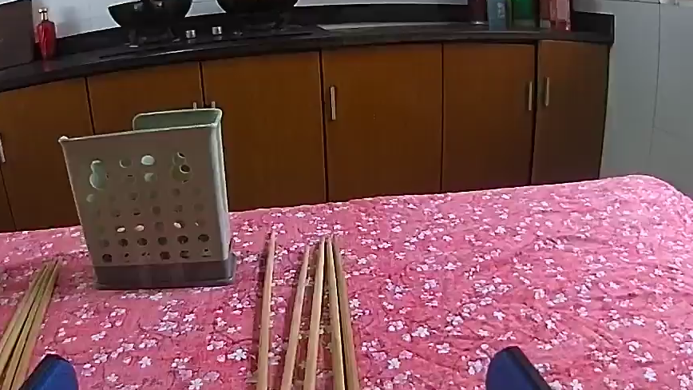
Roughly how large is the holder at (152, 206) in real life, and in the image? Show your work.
Physical size ≈ 15.4 cm
Edges: (139, 114), (155, 288)
Size in the image = √((155 − 139)² + (288 − 114)²) = 175 px
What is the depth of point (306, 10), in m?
1.930
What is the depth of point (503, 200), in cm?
54.8
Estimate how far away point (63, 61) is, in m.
1.580
